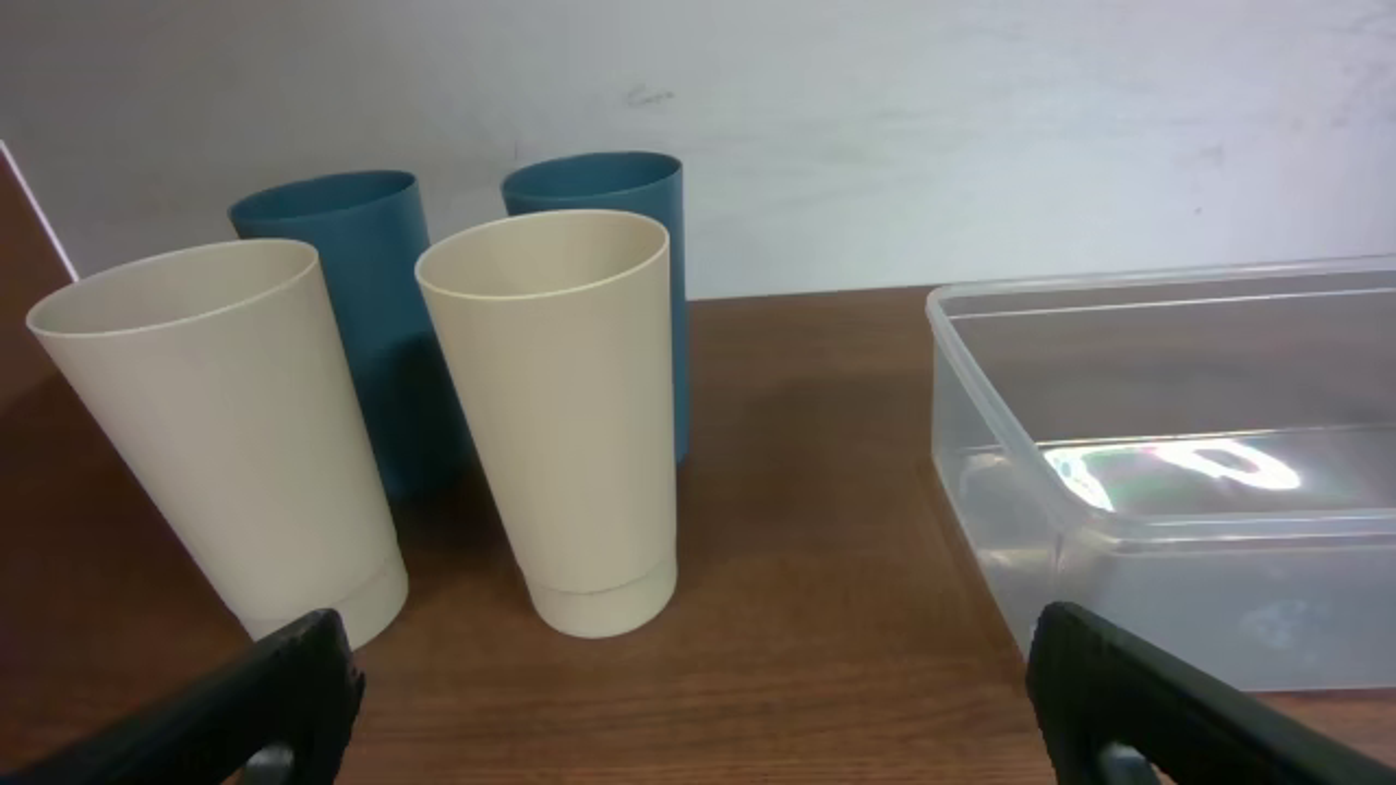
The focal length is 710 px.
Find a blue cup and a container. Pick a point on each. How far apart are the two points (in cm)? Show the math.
Blue cup: at (352, 214), depth ≈ 32.6 cm
Container: at (1165, 415), depth ≈ 38.9 cm
Gap in the image plane ≈ 42.9 cm
Depth gap = 38.9 - 32.6 = 6.3 cm
Total distance = √(gap in the image plane² + depth gap²) = √(42.9² + 6.3²) = 43.4 cm
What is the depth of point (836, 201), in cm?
58.5
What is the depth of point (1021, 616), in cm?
28.4
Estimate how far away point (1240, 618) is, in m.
0.233
